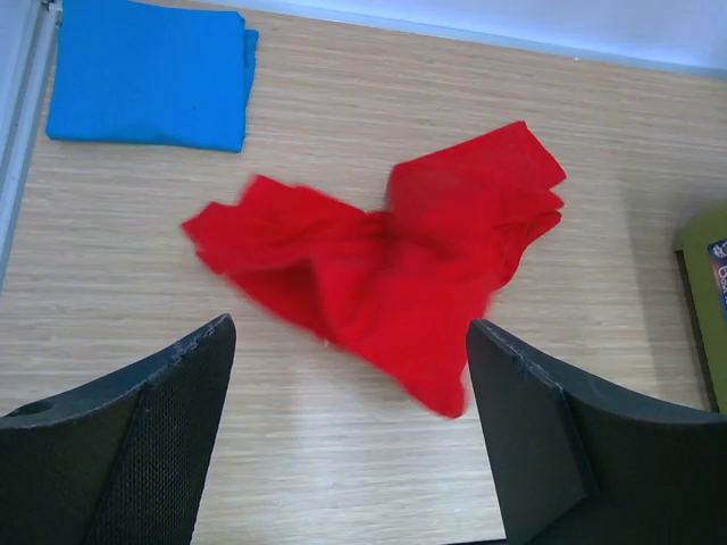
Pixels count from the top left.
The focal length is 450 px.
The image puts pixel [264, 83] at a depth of 0.604 m.
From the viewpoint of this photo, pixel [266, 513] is 0.453 m away.
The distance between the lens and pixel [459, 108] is 0.657 m.
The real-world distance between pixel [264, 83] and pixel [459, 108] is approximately 0.283 m.
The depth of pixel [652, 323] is 0.614 m.
